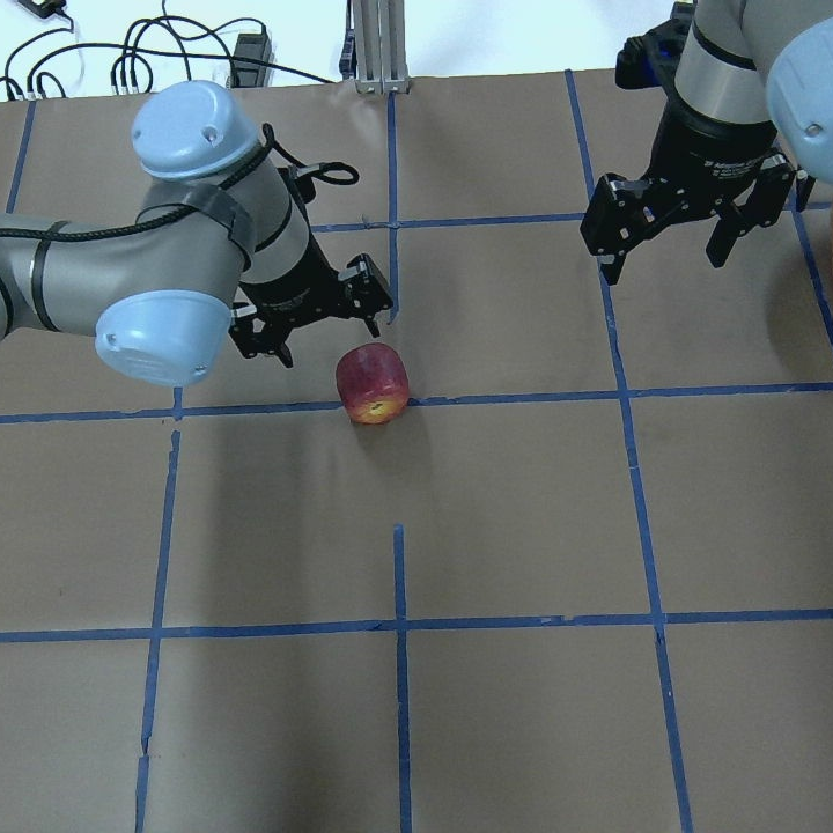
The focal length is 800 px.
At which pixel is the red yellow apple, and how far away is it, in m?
(371, 378), 0.827 m
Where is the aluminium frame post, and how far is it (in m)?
(380, 26), 0.973 m
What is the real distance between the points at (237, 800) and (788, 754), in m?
0.499
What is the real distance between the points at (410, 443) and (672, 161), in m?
0.409
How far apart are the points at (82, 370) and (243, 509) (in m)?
0.258
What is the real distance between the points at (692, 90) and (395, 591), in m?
0.512
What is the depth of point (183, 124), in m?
0.515
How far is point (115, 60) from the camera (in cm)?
120.4
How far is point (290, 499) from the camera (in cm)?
84.5
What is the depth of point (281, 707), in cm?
76.4
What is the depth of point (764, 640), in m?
0.764
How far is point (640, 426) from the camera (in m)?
0.860
